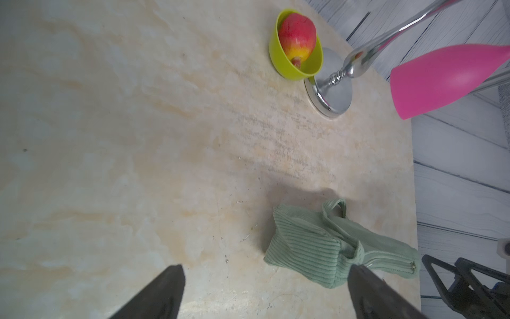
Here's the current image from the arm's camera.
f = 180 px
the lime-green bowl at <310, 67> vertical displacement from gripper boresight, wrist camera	9.5 cm up
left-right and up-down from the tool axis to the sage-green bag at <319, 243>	6.9 cm right / 7.7 cm down
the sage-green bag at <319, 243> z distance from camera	20.6 cm
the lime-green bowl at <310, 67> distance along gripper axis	33.8 cm
